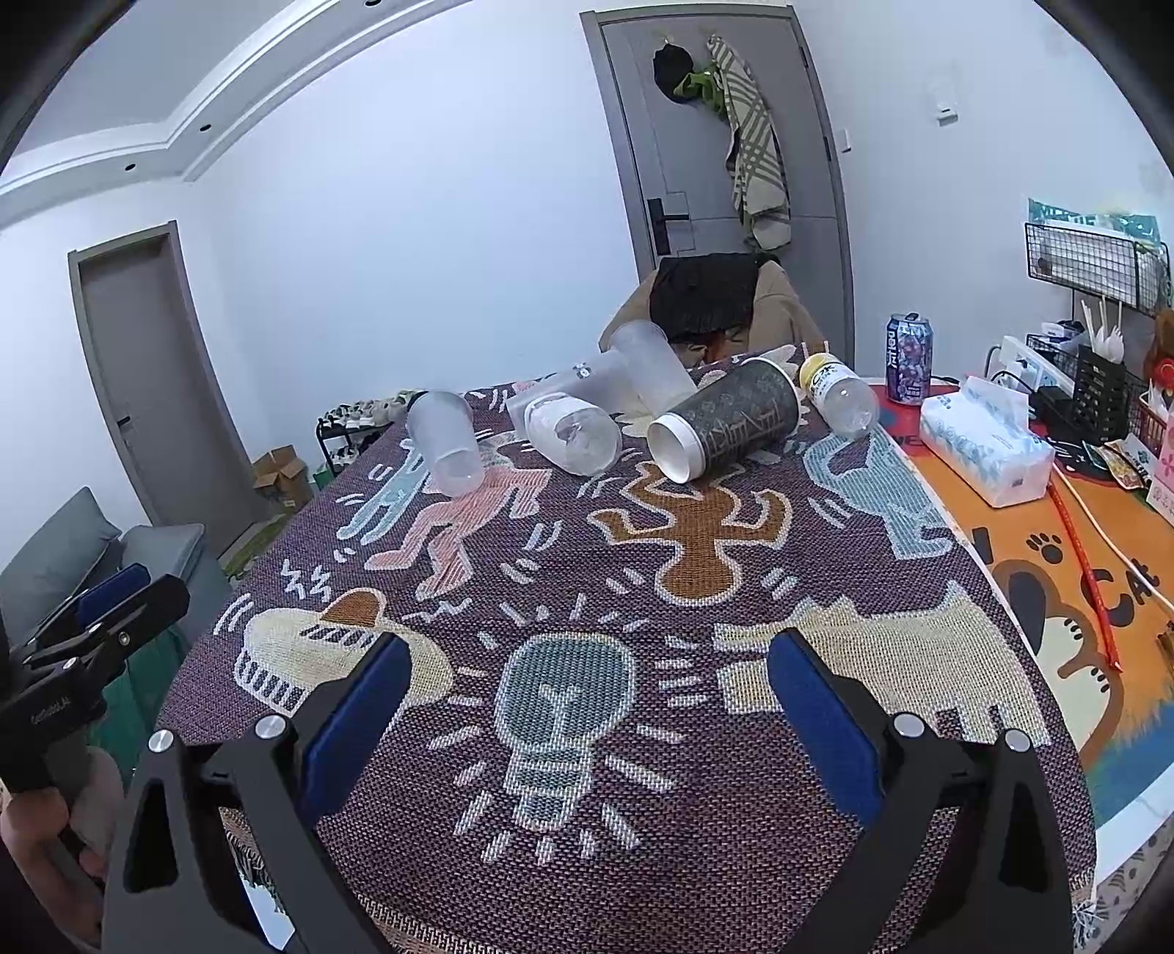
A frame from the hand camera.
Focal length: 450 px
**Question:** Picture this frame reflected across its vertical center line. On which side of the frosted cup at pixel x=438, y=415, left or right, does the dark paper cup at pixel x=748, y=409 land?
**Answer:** left

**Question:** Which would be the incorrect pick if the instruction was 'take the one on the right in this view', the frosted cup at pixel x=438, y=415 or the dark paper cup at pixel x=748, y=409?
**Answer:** the frosted cup

